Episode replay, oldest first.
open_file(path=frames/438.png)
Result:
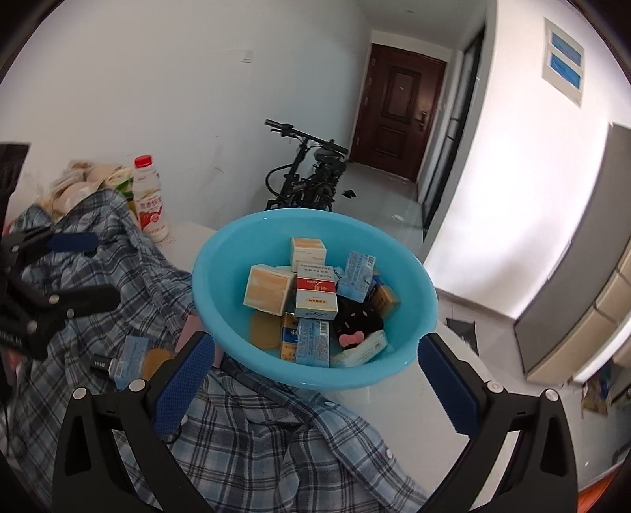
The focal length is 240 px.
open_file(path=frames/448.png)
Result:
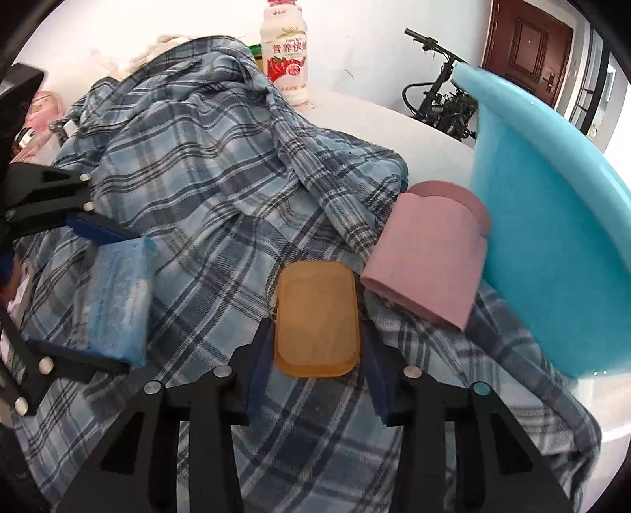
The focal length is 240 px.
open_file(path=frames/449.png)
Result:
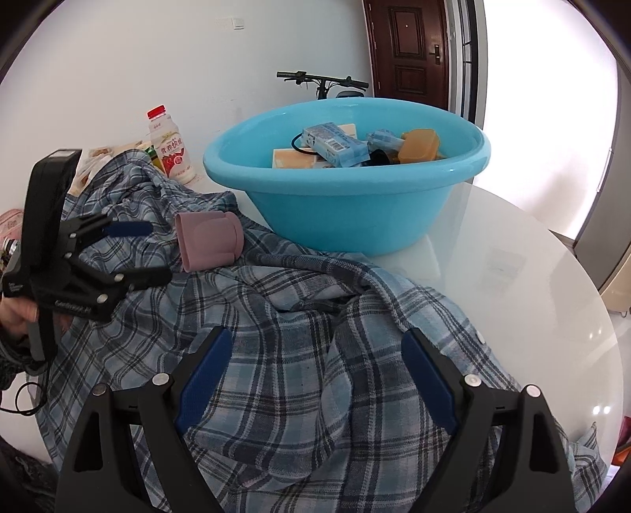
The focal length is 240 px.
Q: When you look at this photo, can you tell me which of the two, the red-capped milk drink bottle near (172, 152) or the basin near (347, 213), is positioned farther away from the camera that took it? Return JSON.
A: {"estimate": "red-capped milk drink bottle"}
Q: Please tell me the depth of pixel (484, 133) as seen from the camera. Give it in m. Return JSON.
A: {"estimate_m": 0.18}
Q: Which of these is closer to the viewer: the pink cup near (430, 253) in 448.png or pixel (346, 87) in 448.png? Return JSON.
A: {"estimate": "pink cup near (430, 253) in 448.png"}
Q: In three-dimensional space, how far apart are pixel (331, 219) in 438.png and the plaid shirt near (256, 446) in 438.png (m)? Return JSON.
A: {"estimate_m": 0.35}
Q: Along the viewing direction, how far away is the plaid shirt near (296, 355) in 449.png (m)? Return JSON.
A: {"estimate_m": 0.17}
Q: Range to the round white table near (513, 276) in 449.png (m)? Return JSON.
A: {"estimate_m": 0.20}
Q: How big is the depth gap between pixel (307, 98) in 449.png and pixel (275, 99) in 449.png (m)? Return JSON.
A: {"estimate_m": 0.33}
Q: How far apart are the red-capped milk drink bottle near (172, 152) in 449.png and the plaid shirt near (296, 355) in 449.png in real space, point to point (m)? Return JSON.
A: {"estimate_m": 0.48}
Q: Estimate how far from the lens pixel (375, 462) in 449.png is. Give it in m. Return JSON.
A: {"estimate_m": 0.12}
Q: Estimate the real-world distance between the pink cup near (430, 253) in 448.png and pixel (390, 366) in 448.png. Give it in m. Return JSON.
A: {"estimate_m": 0.06}
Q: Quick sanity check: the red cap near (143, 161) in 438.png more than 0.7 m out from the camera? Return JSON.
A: {"estimate": false}
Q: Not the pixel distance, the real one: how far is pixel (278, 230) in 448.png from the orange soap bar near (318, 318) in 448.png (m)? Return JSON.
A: {"estimate_m": 0.08}
